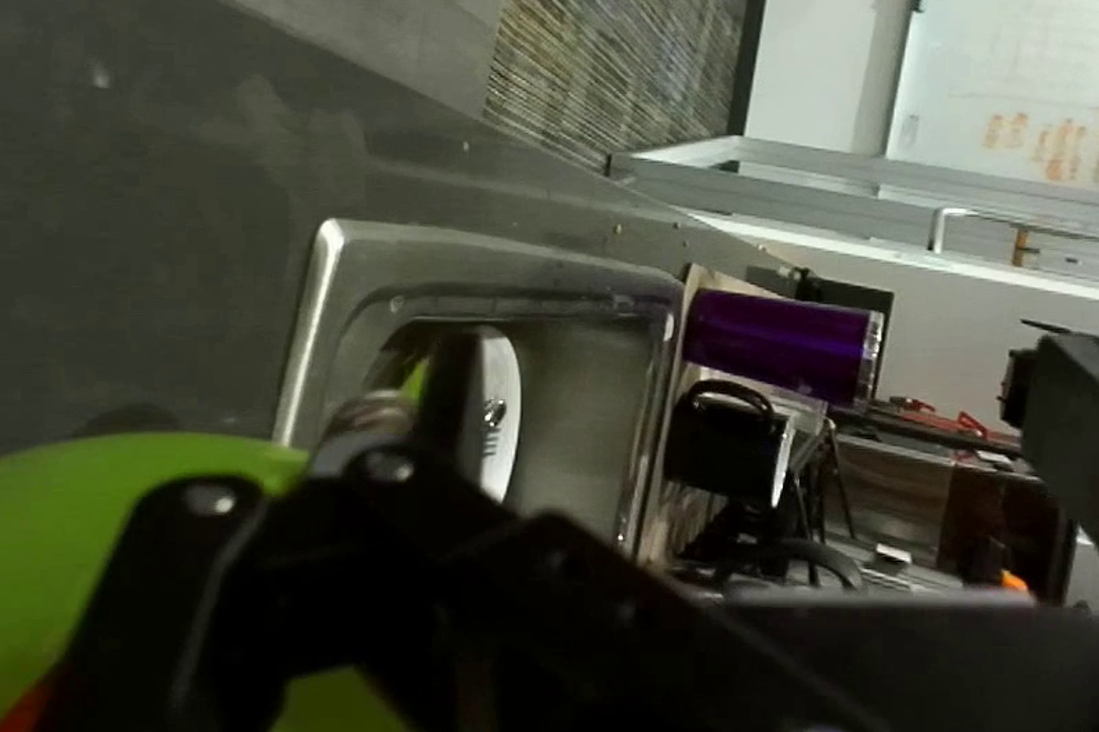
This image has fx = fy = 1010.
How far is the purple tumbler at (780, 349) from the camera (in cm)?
86.6
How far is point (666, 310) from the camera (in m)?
0.789
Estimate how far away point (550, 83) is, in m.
2.763
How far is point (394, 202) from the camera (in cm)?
35.9
